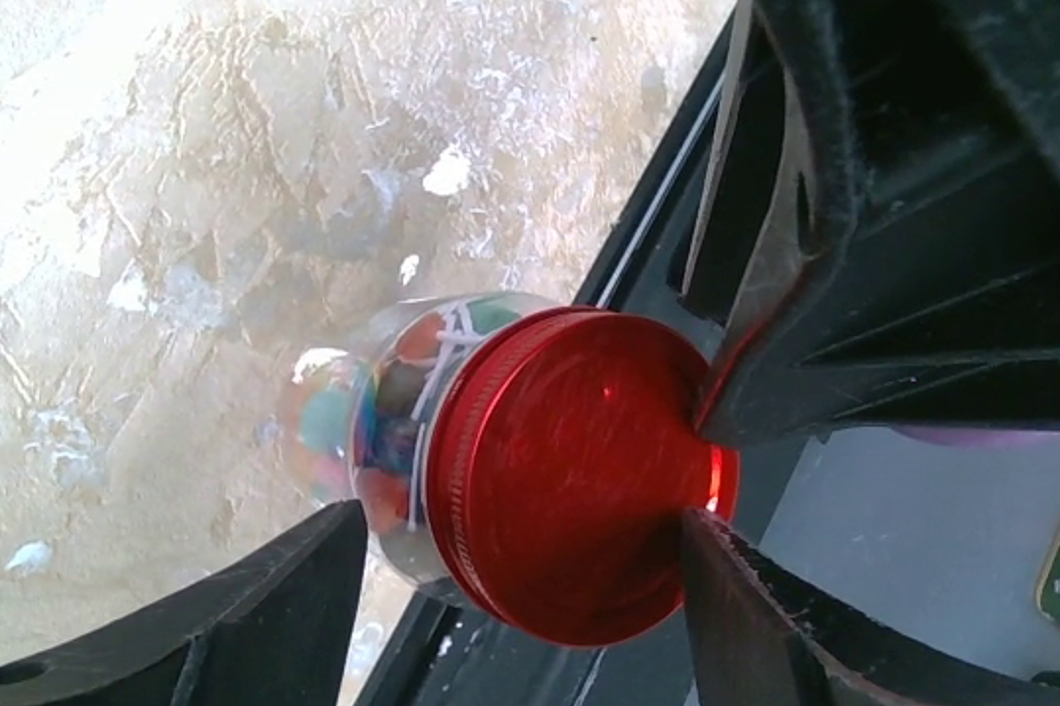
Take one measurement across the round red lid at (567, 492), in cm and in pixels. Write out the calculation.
Actual size ~ 5.9 cm
Edge pixels: (498, 617), (661, 325)
Size in pixels = sqrt((661 - 498)**2 + (617 - 325)**2) = 334 px
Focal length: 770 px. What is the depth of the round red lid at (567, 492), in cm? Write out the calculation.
Distance = focal length * actual size / size in pixels = 770 * 5.9 / 334 = 13.6 cm
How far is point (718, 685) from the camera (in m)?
0.11
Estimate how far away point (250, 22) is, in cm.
22.6
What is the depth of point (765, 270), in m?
0.10
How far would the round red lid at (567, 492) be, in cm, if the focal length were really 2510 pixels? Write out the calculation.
Distance = focal length * actual size / size in pixels = 2510 * 5.9 / 334 = 44.3 cm
